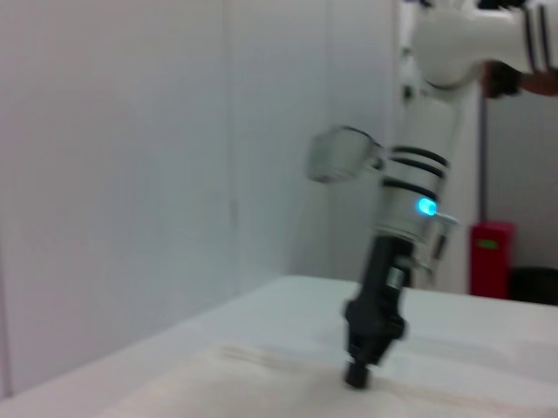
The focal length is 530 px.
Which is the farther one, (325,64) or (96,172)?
(325,64)

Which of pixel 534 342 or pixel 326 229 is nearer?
pixel 534 342

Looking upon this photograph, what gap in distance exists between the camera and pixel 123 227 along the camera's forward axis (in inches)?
25.05

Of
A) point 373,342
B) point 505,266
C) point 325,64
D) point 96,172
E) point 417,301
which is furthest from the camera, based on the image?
point 505,266

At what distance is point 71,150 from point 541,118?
3.14m

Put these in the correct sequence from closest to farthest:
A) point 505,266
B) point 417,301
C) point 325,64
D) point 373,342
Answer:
point 373,342 → point 417,301 → point 325,64 → point 505,266

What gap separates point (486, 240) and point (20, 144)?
9.888 feet

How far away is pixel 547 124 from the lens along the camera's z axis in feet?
10.18

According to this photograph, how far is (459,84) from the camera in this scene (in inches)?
20.28

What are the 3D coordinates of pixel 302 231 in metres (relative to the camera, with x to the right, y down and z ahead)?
(0.058, 0.040, 1.058)

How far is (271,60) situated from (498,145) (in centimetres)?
272.2

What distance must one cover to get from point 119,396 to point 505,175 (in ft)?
10.51

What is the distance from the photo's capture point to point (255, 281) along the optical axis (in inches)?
35.80

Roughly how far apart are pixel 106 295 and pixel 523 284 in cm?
306.4

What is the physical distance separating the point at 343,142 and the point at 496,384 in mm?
291

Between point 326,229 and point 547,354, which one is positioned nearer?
point 547,354

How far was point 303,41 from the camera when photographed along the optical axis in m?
1.03

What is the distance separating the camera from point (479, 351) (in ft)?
2.03

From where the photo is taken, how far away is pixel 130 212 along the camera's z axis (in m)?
0.65

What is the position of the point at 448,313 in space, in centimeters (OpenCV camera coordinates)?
(25.4, 14.8, 77.4)

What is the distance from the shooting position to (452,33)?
47.1cm

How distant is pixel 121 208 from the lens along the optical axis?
24.87 inches

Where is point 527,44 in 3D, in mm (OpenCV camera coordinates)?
(212, -140, 448)
